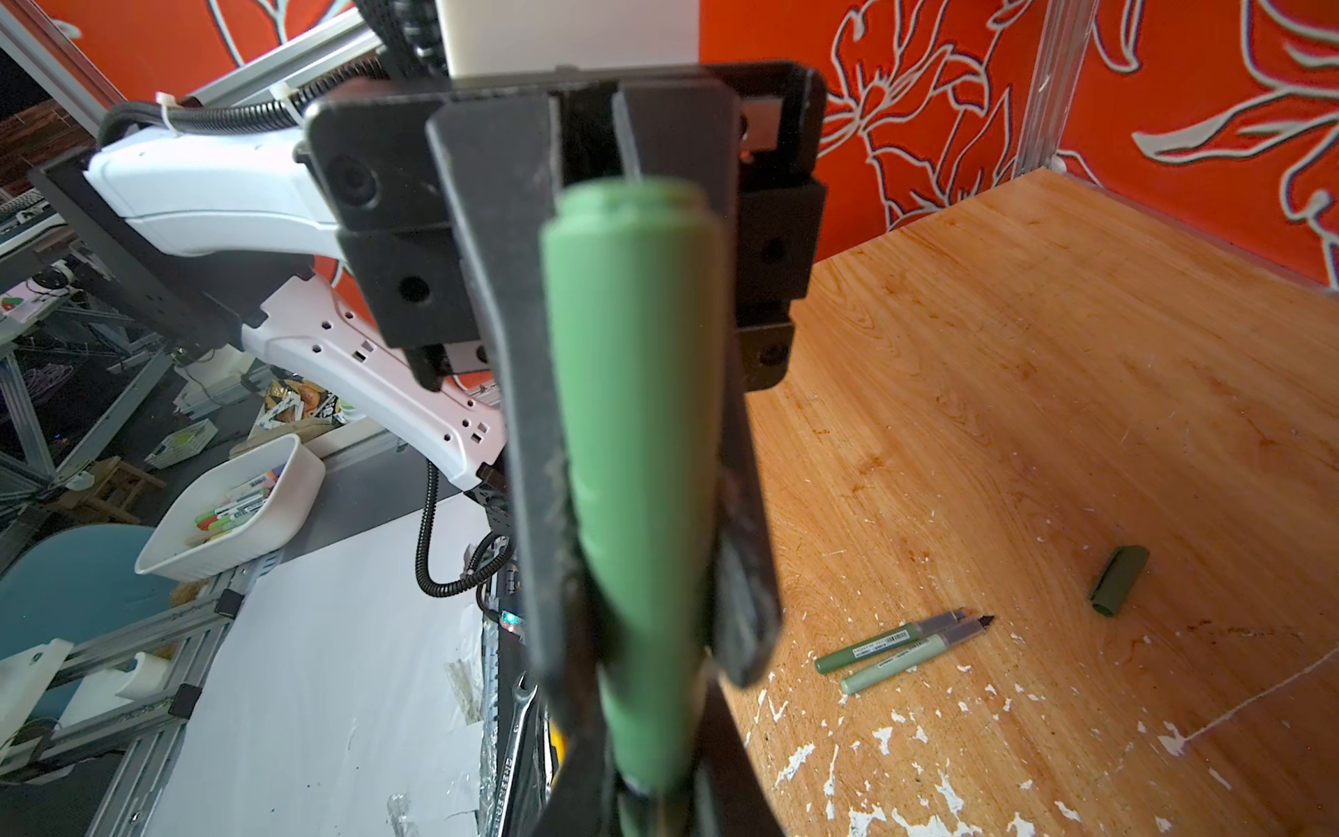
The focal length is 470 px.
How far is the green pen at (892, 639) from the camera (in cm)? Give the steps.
Actual size ≈ 12.0 cm
Endpoints: (815, 668), (965, 612)
Apparent size = √((965 − 815)² + (668 − 612)²) = 160 px
Distance from the camera = focal length × actual size / apparent size = 470 × 12.0 / 160 = 35.2 cm
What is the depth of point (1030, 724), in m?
0.311
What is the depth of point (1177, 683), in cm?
30.1
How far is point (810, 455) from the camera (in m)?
0.495
